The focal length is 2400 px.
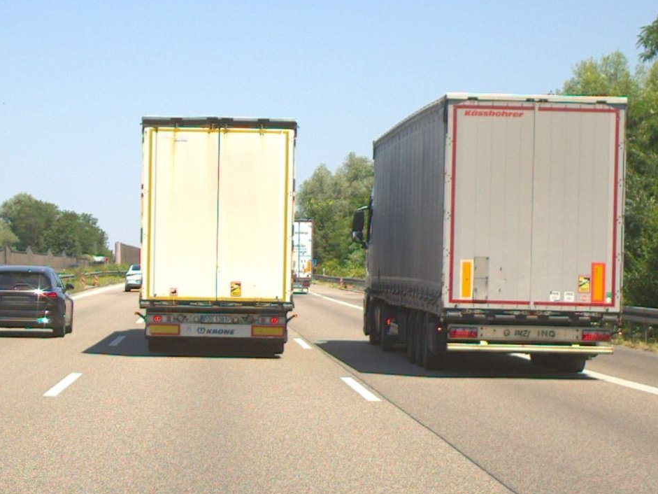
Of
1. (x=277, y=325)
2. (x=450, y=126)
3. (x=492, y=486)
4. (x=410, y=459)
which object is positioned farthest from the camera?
(x=277, y=325)

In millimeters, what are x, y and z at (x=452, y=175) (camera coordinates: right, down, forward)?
(1841, -1064, 35877)

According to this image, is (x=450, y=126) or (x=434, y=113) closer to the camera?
(x=450, y=126)

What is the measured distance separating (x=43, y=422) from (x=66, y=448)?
3.22 metres

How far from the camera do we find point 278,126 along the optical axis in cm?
3891

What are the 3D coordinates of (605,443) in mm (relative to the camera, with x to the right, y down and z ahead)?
(2402, 1694, 20853)

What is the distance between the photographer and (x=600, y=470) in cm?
1803

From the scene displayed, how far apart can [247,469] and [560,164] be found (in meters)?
15.8

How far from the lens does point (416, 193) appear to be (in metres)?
42.0

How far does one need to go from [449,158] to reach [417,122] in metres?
5.94

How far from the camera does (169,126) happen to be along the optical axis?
38881mm

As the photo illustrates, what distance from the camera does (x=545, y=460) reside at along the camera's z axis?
19.1 metres

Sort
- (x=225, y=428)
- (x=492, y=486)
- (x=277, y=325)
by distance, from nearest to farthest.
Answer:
(x=492, y=486) < (x=225, y=428) < (x=277, y=325)

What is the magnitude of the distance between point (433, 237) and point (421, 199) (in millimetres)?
2723

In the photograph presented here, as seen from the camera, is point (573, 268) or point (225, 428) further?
point (573, 268)

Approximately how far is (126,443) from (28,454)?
4.31ft

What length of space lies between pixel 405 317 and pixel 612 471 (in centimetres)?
2625

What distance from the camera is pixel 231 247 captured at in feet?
127

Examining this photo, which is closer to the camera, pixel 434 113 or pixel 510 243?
pixel 510 243

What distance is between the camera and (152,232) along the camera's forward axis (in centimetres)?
3886

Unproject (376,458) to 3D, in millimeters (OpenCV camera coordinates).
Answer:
(379, 1665, 18976)

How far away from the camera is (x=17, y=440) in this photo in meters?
20.2

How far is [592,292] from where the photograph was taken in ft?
108
